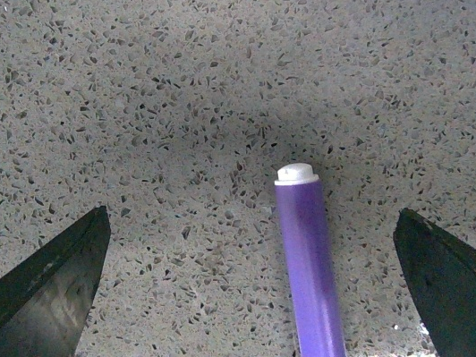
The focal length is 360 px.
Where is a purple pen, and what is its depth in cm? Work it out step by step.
Location: (298, 186)
Endpoints: (287, 265), (330, 258)
Apparent size = sqrt((330 - 287)^2 + (265 - 258)^2) = 44 px
True size ≈ 1.4 cm
Distance from the camera = focal length * true size / apparent size = 360 * 1.4 / 44 = 11.5 cm
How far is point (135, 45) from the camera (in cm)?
13.1
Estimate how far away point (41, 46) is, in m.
0.131
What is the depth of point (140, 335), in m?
0.126
